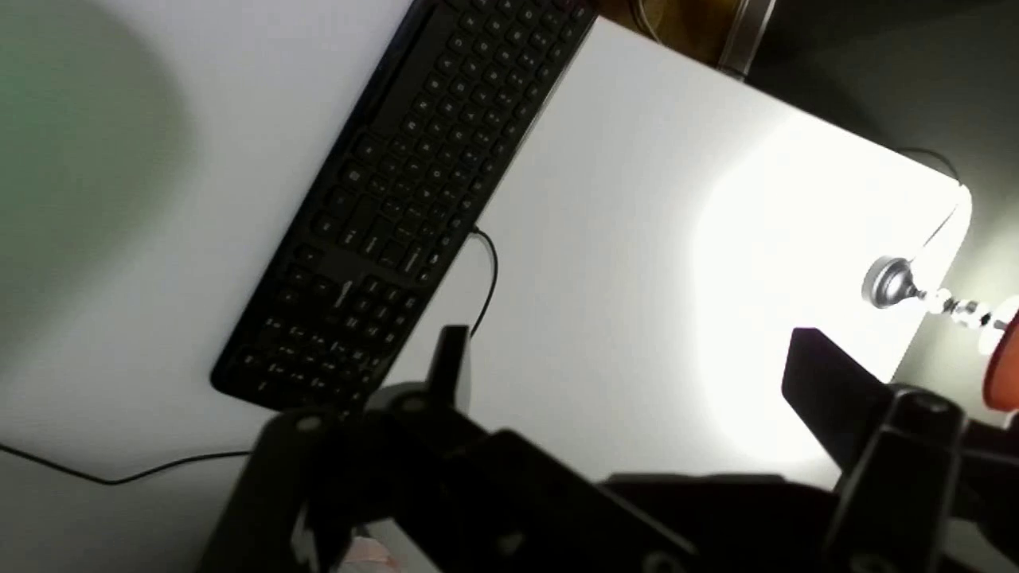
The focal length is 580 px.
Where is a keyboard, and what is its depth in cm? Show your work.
Position in the image: (479, 54)
Opposite edges: (329, 154), (468, 235)
Size in the image = √((468 - 329)² + (235 - 154)²) = 161 px
Physical size ≈ 13.5 cm
Depth = focal length × physical size / size in the image = 580 × 13.5 / 161 = 48.6 cm
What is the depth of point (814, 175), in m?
0.71
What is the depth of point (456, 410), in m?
0.12
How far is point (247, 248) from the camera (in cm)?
47.1
